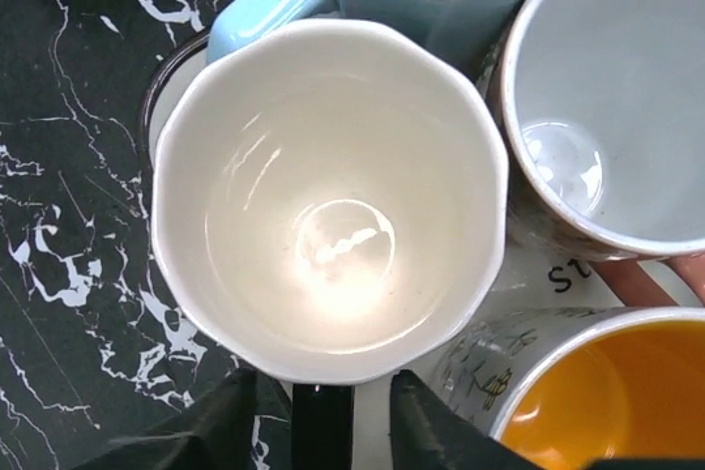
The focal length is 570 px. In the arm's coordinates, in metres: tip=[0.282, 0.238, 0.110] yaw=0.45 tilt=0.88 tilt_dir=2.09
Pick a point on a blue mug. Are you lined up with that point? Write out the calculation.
Blue mug: at (431, 29)
Where the gripper would land if lowered vertically: (319, 383)
Offset right in the picture ≈ 0.030 m
Offset up in the picture ≈ 0.089 m
Picture right, in the arm's axes = (cos(yaw), sin(yaw)) = (cos(0.45), sin(0.45)) = (0.900, 0.435)
Picture up, in the arm's axes = (-sin(yaw), cos(yaw)) = (-0.435, 0.900)
Move = offset right × picture right + offset up × picture up = 0.030 × (0.900, 0.435) + 0.089 × (-0.435, 0.900) = (-0.012, 0.093) m
Target = tip + move = (0.282, 0.238) + (-0.012, 0.093) = (0.270, 0.331) m
Distance to move = √((-0.012)² + 0.093²) = 0.094 m
Lined up (within 0.02 m)? 0.094 ≥ 0.02, so no
